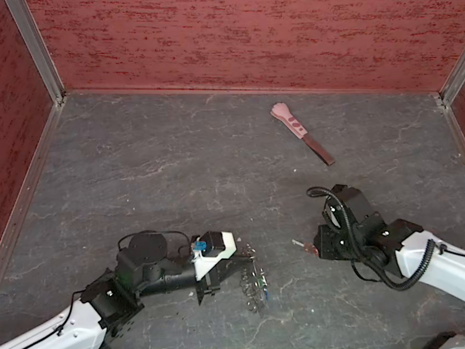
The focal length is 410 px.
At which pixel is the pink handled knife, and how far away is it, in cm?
(280, 110), 115.3 cm
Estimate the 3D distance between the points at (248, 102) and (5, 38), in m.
0.657
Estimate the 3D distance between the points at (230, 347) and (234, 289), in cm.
10.9
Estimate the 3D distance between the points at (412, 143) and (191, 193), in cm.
62.1
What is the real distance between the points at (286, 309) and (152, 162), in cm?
49.4
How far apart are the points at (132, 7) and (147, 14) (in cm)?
4.1
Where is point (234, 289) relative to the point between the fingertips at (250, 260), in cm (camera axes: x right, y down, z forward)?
-2.8, 10.9, 14.4
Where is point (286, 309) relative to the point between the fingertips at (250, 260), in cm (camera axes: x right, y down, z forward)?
8.0, 13.9, 11.8
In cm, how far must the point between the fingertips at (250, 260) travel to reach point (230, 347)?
21.2
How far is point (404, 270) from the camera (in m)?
0.613
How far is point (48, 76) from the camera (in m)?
1.203
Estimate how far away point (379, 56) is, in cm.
117.0
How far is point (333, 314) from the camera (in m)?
0.838
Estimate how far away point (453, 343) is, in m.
0.648
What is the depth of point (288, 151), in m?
1.104
